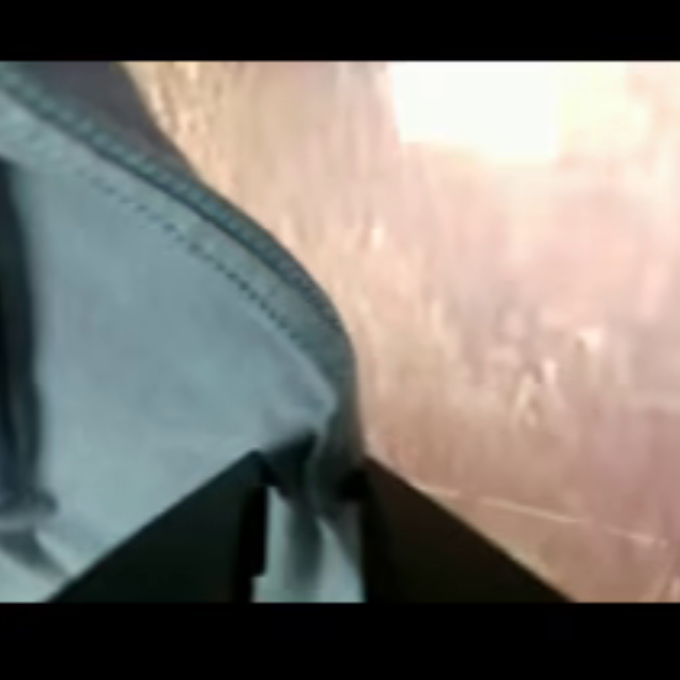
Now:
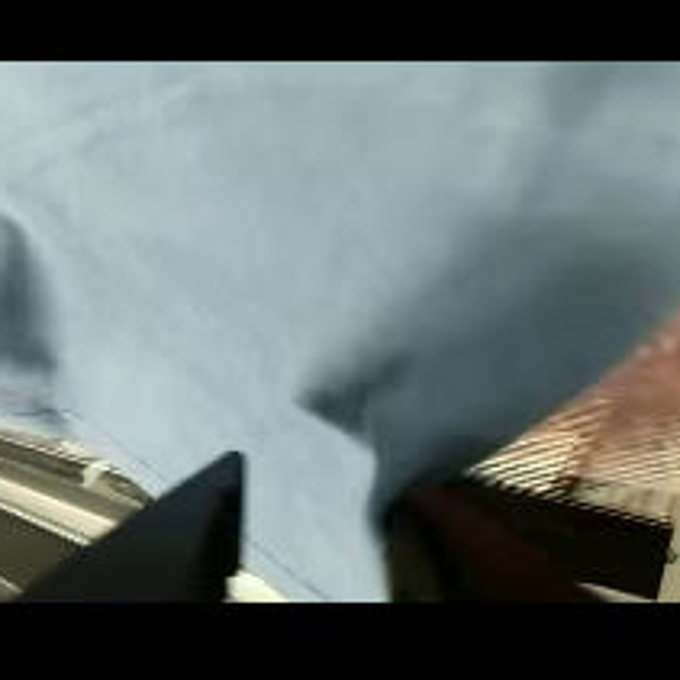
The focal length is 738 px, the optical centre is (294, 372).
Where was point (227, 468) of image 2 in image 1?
on the gripper
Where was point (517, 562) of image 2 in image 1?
on the gripper
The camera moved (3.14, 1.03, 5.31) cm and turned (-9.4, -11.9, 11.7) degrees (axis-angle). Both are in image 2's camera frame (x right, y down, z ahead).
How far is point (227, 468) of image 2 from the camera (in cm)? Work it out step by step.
Same point in image 1: it moves with the camera, so can't triangulate
Depth ≈ 18.4 cm
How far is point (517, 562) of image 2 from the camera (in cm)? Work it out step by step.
Same point in image 1: it moves with the camera, so can't triangulate
Depth ≈ 14.0 cm
